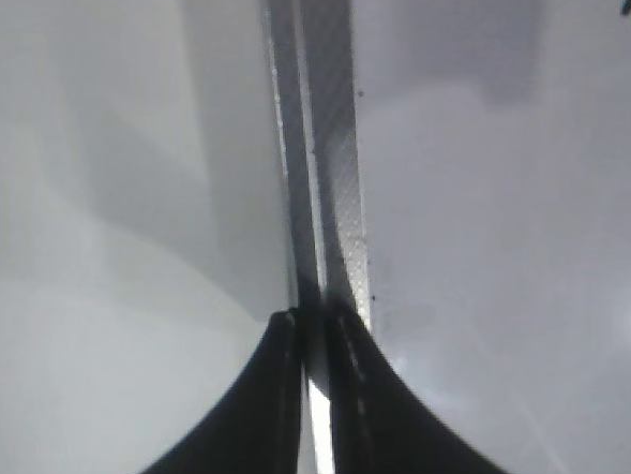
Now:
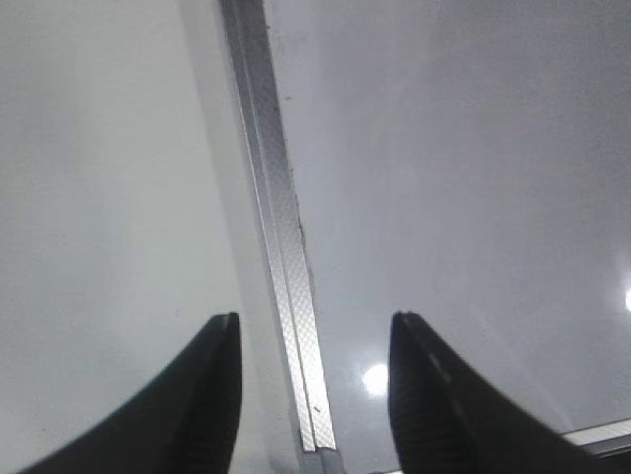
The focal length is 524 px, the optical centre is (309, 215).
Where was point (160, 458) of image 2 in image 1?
on the gripper
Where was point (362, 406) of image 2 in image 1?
out of view
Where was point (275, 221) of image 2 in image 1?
out of view
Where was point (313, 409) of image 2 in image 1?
out of view
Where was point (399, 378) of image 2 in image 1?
on the gripper
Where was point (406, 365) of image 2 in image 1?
on the gripper
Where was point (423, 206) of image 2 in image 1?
out of view
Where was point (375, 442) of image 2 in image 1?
out of view
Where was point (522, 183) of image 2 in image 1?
out of view
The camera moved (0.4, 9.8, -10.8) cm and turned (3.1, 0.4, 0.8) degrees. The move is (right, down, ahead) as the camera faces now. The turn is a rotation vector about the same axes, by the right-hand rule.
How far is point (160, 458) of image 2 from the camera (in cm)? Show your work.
Same point in image 1: it moves with the camera, so can't triangulate
Estimated depth ≈ 6.7 cm
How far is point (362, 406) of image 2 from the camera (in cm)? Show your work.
Same point in image 1: out of view, so can't triangulate
Estimated depth ≈ 29.0 cm
